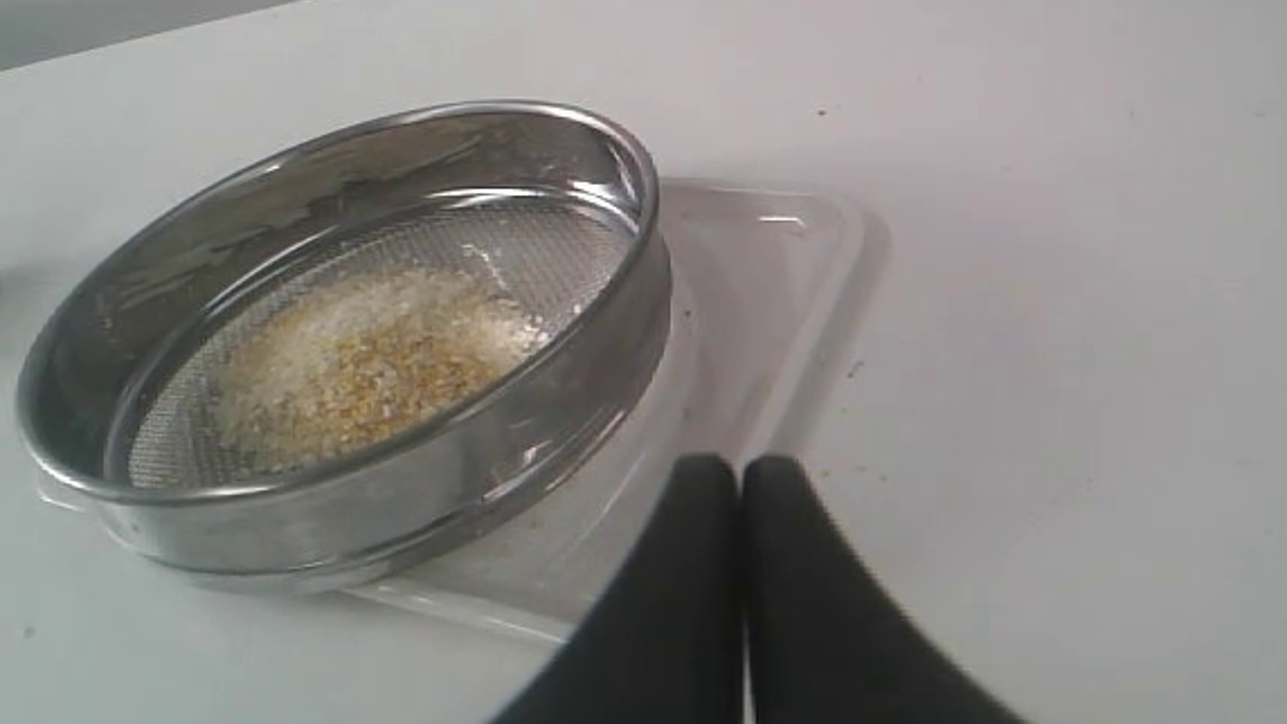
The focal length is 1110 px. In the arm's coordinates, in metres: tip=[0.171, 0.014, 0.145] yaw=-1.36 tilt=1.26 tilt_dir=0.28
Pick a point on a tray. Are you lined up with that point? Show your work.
Tray: pixel (763, 297)
Where the gripper would land if lowered vertically: below the picture
Gap right in the picture ≈ -0.013 m
Gap up in the picture ≈ 0.211 m
Picture right, in the arm's axes = (cos(yaw), sin(yaw)) = (cos(-1.36), sin(-1.36)) = (0.209, -0.978)
Picture up, in the arm's axes = (-sin(yaw), cos(yaw)) = (0.978, 0.209)
Move = gap right × picture right + gap up × picture up = -0.013 × (0.209, -0.978) + 0.211 × (0.978, 0.209) = (0.204, 0.057) m
Goal = tip + move = (0.171, 0.014) + (0.204, 0.057) = (0.375, 0.071) m
Distance to move = √(0.204² + 0.057²) = 0.212 m
Lined up (within 0.02 m)? 0.212 ≥ 0.02, so no
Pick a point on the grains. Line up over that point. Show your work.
Grains: pixel (363, 347)
Where the gripper would land if lowered vertically: below the picture
Gap right in the picture ≈ -0.141 m
Gap up in the picture ≈ 0.189 m
Picture right, in the arm's axes = (cos(yaw), sin(yaw)) = (cos(-1.36), sin(-1.36)) = (0.209, -0.978)
Picture up, in the arm's axes = (-sin(yaw), cos(yaw)) = (0.978, 0.209)
Move = gap right × picture right + gap up × picture up = -0.141 × (0.209, -0.978) + 0.189 × (0.978, 0.209) = (0.155, 0.177) m
Goal = tip + move = (0.171, 0.014) + (0.155, 0.177) = (0.326, 0.191) m
Distance to move = √(0.155² + 0.177²) = 0.235 m
Lined up to begin with (within 0.02 m)? 0.235 ≥ 0.02, so no
